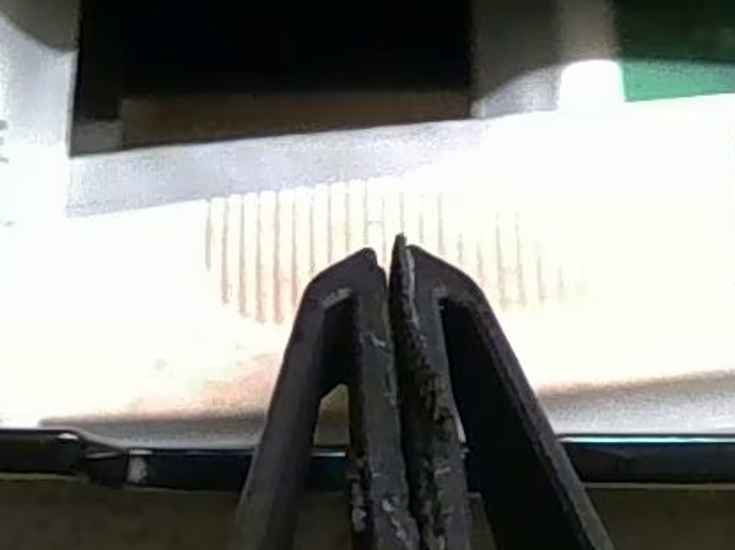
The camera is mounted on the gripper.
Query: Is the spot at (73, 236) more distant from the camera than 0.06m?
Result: yes
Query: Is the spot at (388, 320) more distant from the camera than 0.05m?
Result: yes
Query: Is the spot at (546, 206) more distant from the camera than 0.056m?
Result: yes
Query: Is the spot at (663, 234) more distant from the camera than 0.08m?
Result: yes
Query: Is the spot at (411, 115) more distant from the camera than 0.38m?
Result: no
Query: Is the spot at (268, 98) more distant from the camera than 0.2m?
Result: no
